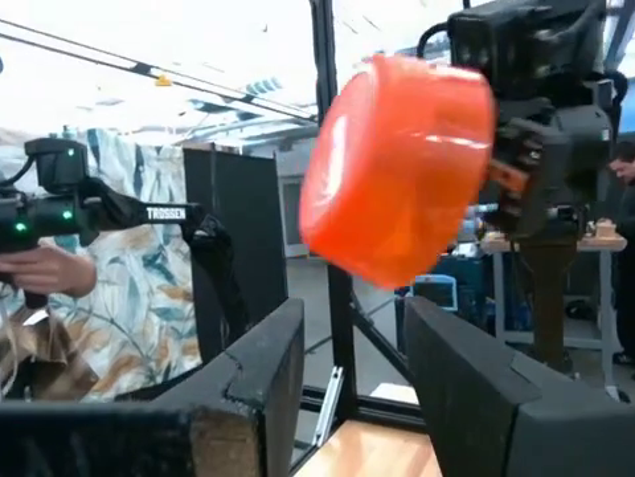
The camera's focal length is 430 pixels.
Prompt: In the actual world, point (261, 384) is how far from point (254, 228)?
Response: 2.73 metres

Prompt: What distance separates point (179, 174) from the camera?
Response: 2.53 metres

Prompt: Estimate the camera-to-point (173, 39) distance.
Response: 3.71 metres

